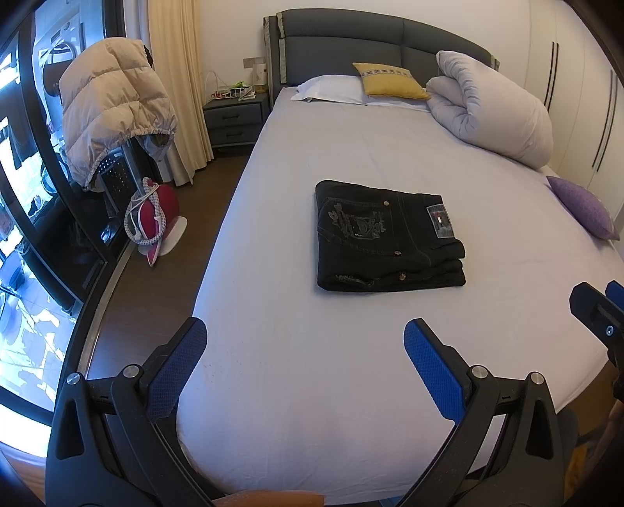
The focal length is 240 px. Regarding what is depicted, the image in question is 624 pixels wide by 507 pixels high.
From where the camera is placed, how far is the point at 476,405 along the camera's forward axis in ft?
0.166

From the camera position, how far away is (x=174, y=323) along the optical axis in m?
1.000

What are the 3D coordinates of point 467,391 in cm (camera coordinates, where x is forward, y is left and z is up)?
(5.9, -5.2, -4.4)

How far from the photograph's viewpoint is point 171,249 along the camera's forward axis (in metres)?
1.284

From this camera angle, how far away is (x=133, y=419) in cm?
4.3

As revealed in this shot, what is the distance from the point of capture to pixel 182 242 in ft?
4.337

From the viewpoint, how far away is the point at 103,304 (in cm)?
100.6

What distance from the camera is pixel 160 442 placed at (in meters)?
0.039

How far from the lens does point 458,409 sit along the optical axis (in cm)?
5.8

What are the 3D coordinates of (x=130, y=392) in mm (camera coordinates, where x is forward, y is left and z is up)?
(52, 56, -42)
